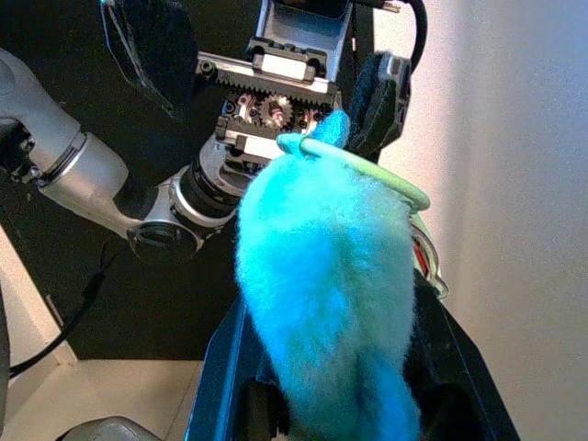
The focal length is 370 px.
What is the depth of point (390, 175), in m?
0.074
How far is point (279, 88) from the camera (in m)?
0.146
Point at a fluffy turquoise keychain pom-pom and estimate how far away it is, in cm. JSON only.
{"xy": [322, 312], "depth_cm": 6.3}
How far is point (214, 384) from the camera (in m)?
0.066
